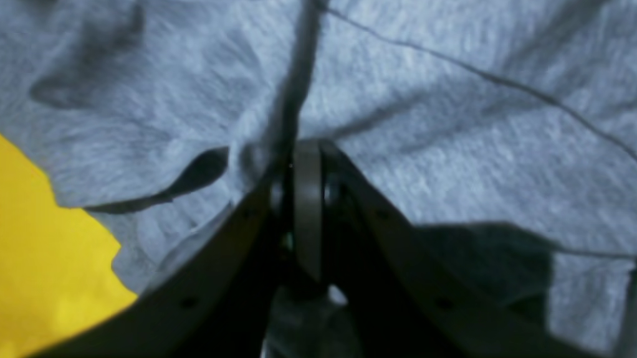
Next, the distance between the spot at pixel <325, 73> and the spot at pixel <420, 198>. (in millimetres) 53 mm
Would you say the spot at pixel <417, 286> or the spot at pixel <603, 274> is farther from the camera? the spot at pixel <603, 274>
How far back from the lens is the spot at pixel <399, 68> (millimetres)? 108 mm
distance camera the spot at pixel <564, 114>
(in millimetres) 103 mm
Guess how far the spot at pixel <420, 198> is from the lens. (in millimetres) 116 mm
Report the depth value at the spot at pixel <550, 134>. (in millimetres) 104 mm
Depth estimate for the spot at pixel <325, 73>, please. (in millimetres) 116 mm
